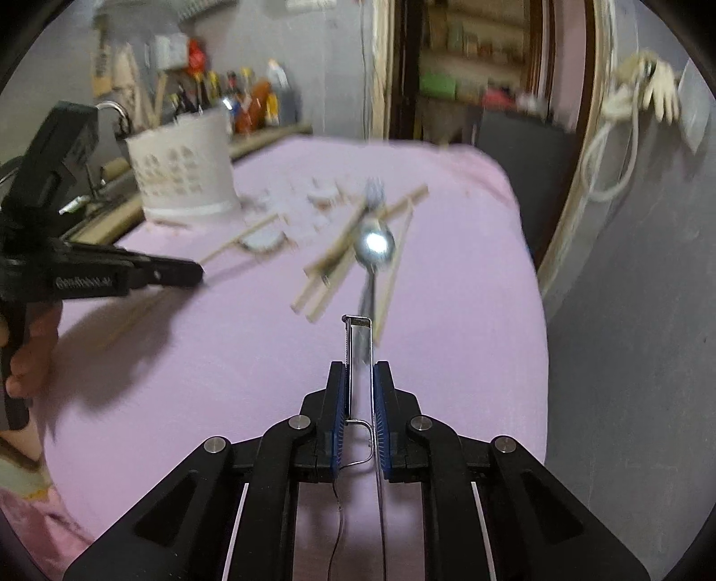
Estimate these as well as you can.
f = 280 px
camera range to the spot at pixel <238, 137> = 69.8cm
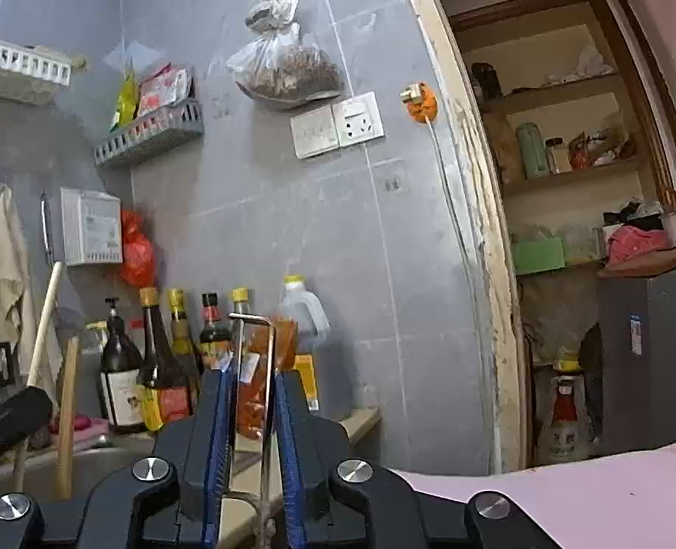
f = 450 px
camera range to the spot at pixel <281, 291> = 85.1cm
